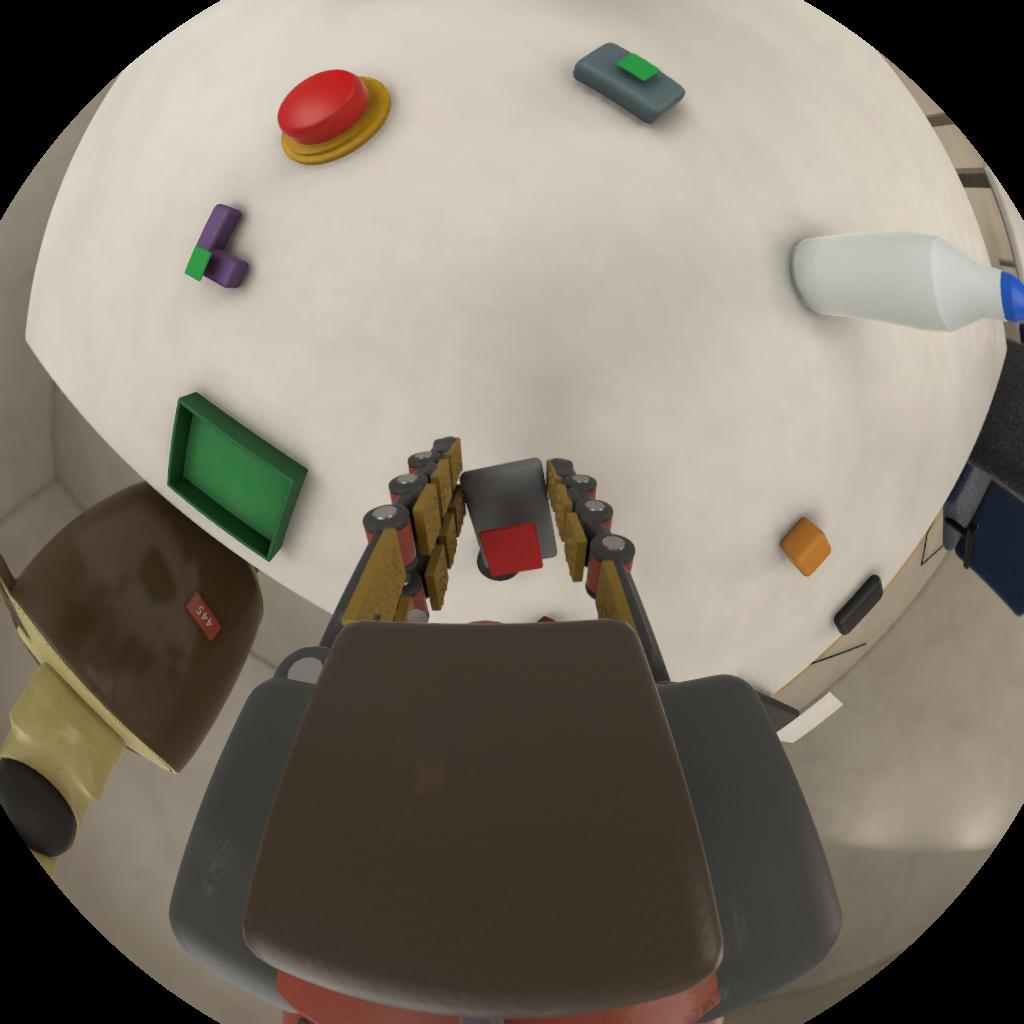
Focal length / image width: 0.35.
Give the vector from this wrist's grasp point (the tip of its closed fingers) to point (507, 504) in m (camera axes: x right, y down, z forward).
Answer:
(0.001, 0.006, 0.015)

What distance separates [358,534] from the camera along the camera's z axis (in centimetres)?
32.1

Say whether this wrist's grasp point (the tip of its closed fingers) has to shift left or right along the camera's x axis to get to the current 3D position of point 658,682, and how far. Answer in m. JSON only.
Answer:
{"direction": "right", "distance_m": 0.034}

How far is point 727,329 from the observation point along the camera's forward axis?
0.766ft

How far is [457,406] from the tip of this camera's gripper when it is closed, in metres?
0.13

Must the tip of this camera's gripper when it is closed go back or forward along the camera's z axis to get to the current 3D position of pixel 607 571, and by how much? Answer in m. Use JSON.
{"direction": "back", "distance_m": 0.069}

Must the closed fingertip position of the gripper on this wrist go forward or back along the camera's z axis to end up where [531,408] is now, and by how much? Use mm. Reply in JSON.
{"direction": "forward", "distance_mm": 101}

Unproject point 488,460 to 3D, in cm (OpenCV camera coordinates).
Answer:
(-1.9, -4.2, 28.9)

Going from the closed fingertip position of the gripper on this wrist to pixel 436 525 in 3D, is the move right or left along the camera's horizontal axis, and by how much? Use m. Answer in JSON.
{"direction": "left", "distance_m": 0.023}

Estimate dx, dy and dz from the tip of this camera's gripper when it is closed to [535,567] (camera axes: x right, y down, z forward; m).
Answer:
(0.015, 0.036, 0.000)

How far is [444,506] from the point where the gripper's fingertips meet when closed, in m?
0.04

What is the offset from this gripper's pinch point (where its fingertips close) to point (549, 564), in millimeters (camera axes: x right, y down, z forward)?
(40, 60, 173)

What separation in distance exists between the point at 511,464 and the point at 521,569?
5.2cm

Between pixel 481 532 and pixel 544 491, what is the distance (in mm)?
42

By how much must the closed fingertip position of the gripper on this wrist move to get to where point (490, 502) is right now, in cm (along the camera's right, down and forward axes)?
(-0.7, 0.5, 1.5)

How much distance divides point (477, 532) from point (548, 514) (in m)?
0.04

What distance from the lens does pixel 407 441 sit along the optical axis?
27.9 cm

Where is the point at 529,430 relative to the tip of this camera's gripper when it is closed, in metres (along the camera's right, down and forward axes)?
(0.018, -0.056, 0.109)

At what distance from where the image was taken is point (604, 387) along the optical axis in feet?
0.86

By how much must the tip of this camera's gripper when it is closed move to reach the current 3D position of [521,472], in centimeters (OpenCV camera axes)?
(0.8, -1.0, 0.7)
